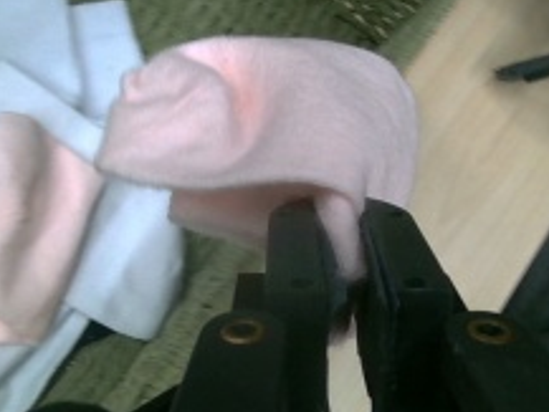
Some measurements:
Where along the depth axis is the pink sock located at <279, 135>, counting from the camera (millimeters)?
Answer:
124 millimeters
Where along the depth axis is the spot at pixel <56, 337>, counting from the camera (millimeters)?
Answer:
263 millimeters
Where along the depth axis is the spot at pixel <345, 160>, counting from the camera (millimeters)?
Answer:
120 millimeters
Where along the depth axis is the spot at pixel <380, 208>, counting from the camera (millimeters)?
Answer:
112 millimeters
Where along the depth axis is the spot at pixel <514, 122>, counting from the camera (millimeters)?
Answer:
381 millimeters
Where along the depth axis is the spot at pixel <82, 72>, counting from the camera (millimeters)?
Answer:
283 millimeters
